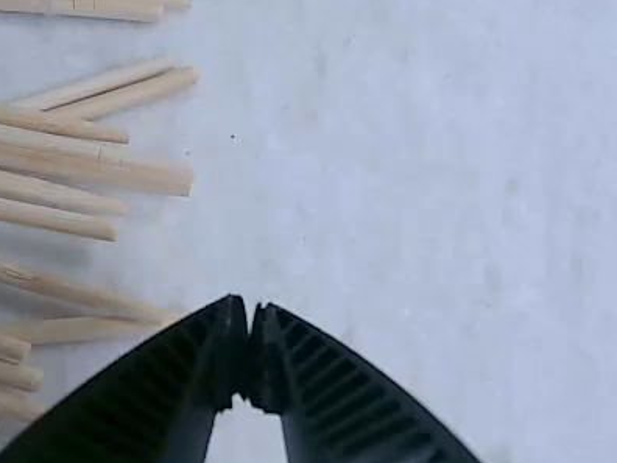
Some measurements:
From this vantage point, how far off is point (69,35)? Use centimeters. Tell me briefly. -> The distance between the lens and point (69,35) is 20.2 cm.
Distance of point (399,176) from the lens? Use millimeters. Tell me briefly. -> From the lens, point (399,176) is about 220 mm away.
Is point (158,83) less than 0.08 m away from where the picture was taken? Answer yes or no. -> no
